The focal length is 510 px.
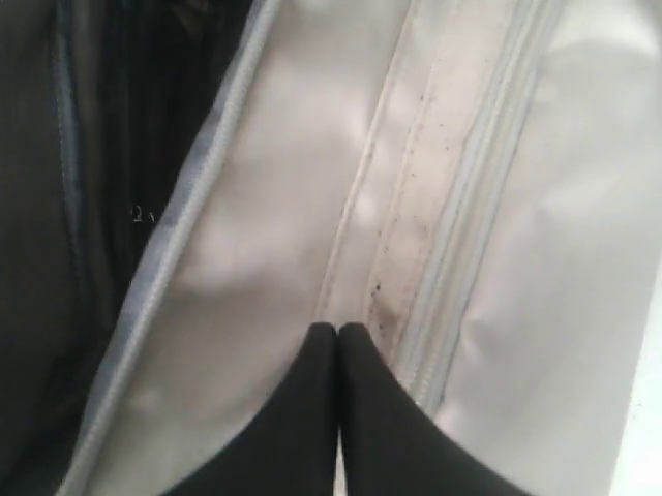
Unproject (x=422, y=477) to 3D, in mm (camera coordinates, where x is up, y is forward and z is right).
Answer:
(-31, 62, 11)

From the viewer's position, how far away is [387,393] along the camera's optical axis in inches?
3.36

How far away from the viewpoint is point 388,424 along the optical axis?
0.249 feet

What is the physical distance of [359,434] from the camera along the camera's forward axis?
0.074 meters

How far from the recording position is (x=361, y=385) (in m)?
0.087

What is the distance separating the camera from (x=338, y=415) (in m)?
0.093

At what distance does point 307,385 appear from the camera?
0.087 m

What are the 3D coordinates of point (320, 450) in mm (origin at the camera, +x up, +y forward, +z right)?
(-31, 71, -1)

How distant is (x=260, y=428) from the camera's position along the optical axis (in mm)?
75

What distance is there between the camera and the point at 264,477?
6.2 centimetres

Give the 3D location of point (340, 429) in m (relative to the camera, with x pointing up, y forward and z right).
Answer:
(-0.038, 0.095, 0.002)

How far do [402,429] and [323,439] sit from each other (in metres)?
0.012

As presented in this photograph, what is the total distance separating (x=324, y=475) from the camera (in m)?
0.066

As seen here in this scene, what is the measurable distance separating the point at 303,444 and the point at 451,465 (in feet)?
0.065

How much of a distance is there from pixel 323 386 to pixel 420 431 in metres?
0.020
